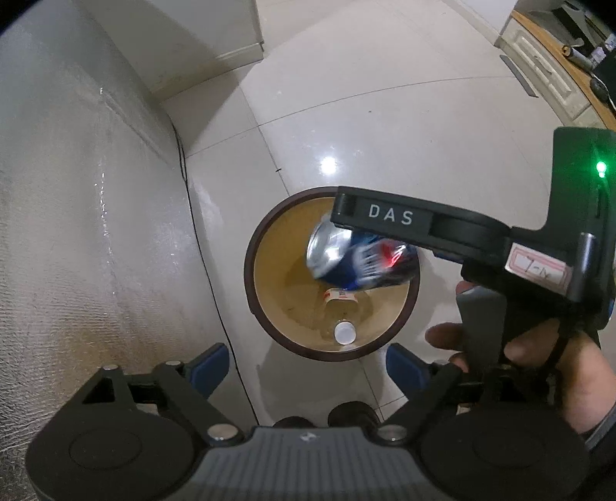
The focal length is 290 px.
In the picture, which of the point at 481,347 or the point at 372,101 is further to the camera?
the point at 372,101

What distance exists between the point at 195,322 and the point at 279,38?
3.247ft

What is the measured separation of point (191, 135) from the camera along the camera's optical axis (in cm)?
70.7

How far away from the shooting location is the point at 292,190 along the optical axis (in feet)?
2.22

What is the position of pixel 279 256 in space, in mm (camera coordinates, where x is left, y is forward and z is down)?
(43, 443, -38)

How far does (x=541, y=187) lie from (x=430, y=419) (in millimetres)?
992

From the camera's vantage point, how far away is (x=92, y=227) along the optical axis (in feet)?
0.85

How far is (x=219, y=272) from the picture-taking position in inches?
25.84

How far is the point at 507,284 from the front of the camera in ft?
0.27

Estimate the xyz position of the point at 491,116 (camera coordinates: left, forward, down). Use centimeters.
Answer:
(-61.4, 69.1, -54.5)

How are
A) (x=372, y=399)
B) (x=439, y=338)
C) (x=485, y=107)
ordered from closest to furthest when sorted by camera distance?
1. (x=439, y=338)
2. (x=372, y=399)
3. (x=485, y=107)

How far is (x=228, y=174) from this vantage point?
2.253ft

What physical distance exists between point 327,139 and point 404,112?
0.841ft

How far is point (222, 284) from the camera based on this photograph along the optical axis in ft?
2.14

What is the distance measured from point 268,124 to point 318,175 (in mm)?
217

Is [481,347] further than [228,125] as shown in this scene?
No

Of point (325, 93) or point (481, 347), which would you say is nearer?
point (481, 347)

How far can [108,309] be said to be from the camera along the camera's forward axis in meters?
0.25

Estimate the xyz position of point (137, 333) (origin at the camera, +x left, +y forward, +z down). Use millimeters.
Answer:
(202, 294, 63)

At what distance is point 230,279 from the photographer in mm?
654

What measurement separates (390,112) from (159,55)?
71.1cm

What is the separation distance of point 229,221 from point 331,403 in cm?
49.5

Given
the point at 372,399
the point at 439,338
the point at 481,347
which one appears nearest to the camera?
the point at 481,347
